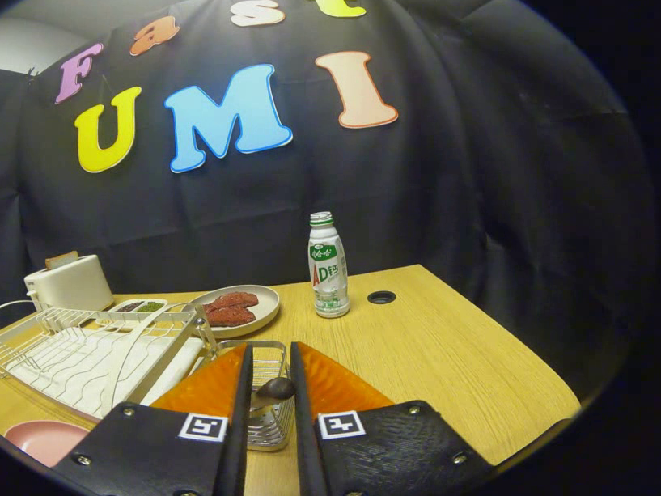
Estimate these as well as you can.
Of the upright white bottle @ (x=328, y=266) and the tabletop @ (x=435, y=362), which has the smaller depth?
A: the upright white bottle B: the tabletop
B
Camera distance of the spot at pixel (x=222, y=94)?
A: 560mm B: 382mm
A
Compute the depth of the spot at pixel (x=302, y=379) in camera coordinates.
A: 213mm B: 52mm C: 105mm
C
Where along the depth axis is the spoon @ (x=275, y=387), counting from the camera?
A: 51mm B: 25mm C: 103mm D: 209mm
C
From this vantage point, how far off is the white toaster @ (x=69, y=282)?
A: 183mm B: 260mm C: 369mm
C
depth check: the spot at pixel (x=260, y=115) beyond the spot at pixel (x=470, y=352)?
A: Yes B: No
A
